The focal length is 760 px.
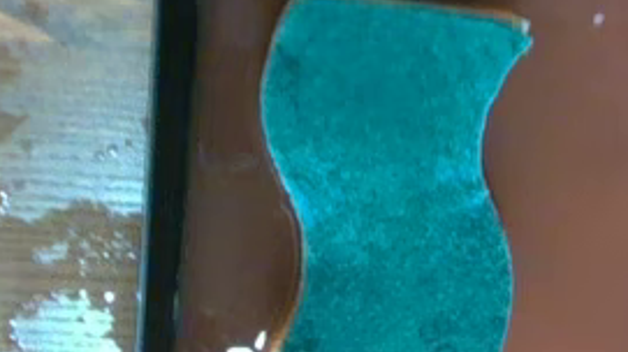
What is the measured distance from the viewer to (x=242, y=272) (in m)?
0.246

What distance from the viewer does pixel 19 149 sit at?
242mm

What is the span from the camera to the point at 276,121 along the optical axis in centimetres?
21.3

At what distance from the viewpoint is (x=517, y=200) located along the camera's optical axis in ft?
0.801

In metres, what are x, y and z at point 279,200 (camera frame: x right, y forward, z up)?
(-0.010, 0.239, -0.007)

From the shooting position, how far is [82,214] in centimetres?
24.7

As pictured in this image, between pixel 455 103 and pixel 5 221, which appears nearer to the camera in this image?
pixel 455 103

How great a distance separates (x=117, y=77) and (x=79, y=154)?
26 mm

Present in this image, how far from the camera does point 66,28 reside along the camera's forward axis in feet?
0.765

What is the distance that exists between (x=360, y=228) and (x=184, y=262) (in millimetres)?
60

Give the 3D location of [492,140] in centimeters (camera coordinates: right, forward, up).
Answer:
(5.8, 23.8, 1.2)

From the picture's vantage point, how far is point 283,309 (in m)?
0.245

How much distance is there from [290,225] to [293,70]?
5.6 centimetres

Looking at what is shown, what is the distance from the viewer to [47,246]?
250 millimetres

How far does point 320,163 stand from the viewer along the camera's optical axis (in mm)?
216

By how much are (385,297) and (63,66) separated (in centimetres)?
11.8

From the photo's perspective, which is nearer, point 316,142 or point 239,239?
point 316,142

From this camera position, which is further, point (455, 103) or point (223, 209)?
point (223, 209)

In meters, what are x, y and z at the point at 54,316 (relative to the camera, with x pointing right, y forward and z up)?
(-0.081, 0.256, -0.045)

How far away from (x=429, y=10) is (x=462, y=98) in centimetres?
2.6
